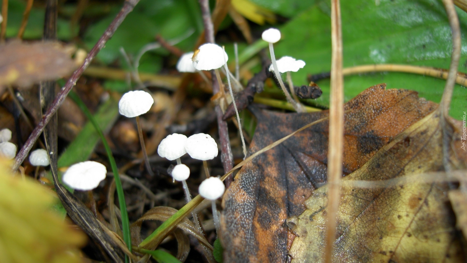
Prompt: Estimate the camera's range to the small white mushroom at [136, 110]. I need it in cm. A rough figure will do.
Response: 10 cm

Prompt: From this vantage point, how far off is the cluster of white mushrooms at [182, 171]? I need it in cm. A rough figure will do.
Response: 9 cm

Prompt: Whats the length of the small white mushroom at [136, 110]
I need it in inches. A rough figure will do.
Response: 1 in

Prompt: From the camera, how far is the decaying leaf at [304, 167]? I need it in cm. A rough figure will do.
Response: 10 cm

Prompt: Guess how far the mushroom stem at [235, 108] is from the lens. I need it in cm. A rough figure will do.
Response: 10 cm

